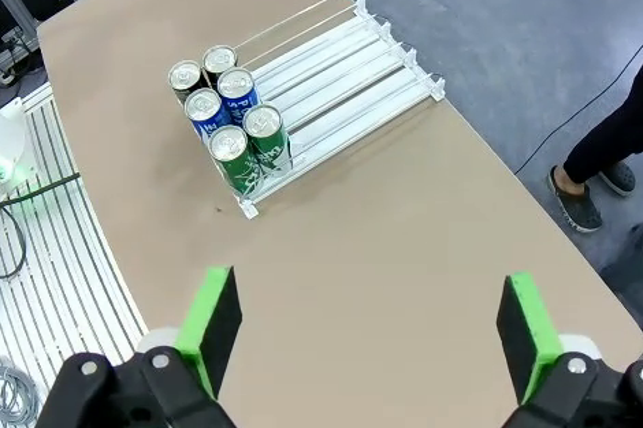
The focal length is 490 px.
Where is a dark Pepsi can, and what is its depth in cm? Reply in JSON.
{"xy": [204, 108], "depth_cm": 64.8}
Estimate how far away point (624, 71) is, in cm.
192.8
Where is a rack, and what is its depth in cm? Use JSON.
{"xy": [350, 78], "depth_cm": 82.9}
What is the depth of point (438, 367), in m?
0.623
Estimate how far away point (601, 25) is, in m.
2.047
